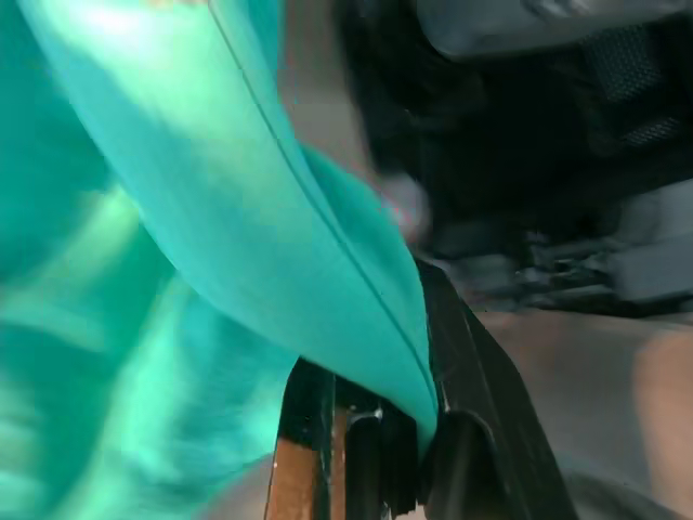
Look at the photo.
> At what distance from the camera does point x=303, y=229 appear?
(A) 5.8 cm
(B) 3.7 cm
A
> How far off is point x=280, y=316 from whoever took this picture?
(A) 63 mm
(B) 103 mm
A
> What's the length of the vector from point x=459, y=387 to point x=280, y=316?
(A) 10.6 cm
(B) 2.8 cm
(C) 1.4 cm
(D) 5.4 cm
B
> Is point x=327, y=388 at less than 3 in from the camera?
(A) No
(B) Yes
B
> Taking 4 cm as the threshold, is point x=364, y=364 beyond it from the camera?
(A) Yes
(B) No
A
